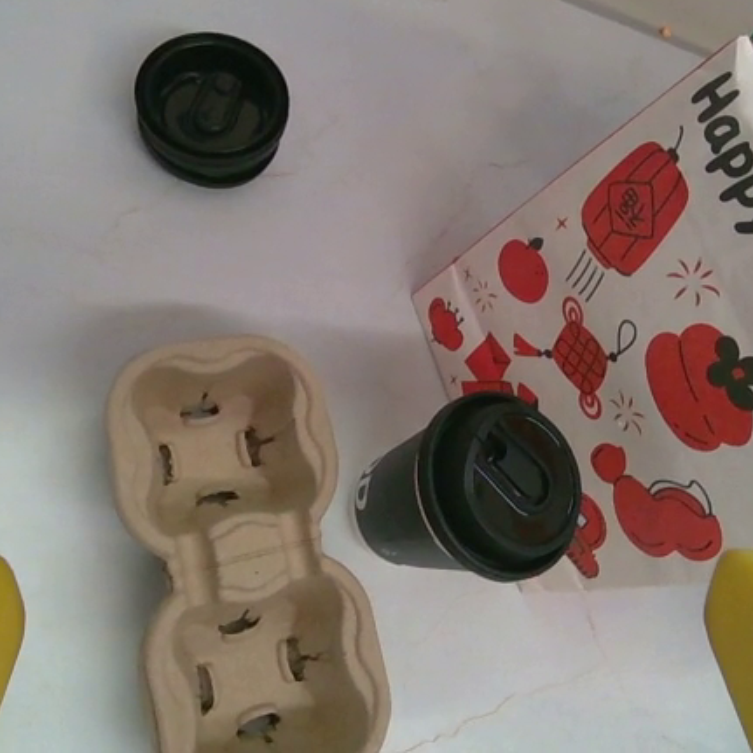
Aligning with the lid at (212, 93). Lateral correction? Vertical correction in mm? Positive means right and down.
-90, -22
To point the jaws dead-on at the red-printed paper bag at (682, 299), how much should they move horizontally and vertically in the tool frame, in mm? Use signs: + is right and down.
142, 44
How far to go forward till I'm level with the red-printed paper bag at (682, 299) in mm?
207
